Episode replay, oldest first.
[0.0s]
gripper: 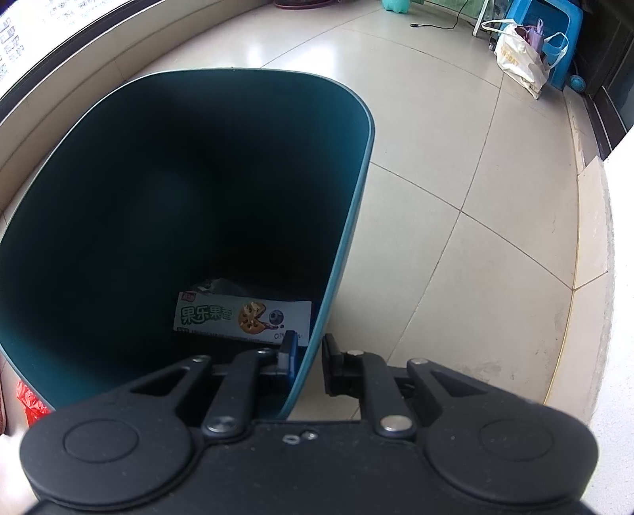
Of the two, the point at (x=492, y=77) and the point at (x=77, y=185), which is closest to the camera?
The point at (x=77, y=185)
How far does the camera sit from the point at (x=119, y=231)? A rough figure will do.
About 19 cm
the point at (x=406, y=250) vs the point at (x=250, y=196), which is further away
The point at (x=406, y=250)
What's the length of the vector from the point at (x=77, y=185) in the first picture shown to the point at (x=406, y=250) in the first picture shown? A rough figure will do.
About 39 cm
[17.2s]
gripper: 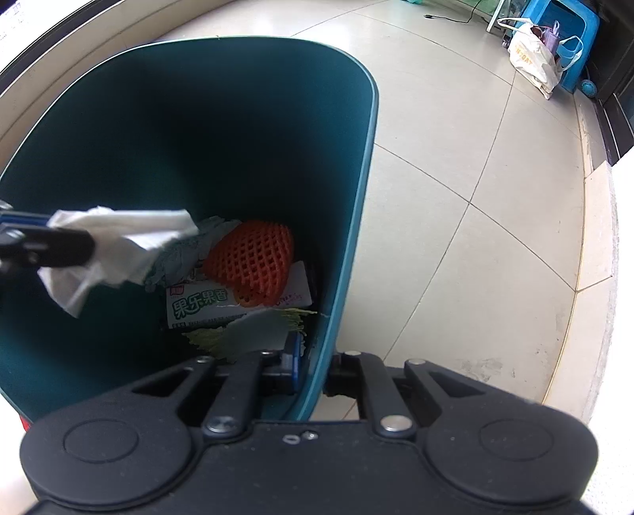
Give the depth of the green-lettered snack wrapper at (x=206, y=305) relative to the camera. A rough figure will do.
About 28 cm
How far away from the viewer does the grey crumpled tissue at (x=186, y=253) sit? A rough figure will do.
About 29 cm
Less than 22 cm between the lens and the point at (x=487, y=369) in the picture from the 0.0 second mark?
No
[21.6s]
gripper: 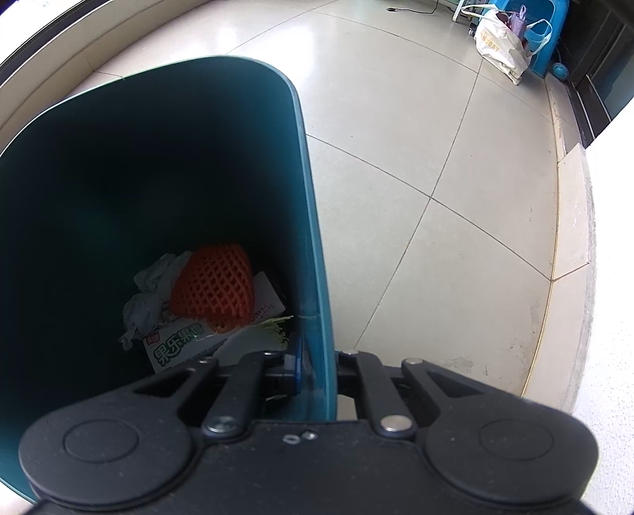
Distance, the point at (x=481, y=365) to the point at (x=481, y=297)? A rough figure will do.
About 10 cm
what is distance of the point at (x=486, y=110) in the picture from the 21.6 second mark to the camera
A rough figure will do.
About 53 cm
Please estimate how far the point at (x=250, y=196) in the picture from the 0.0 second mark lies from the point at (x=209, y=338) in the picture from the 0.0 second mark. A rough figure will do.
About 16 cm
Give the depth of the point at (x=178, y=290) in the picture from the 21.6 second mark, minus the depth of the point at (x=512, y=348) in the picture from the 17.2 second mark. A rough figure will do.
-7 cm
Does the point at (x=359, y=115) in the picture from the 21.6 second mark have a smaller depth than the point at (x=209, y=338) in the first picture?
No
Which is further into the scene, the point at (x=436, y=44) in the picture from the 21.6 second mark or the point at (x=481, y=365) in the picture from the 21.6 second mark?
The point at (x=436, y=44) in the picture from the 21.6 second mark
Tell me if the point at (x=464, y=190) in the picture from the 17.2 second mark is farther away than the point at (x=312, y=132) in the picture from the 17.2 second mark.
Yes
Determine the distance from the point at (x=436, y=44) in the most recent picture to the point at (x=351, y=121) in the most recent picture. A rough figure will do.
About 54 cm
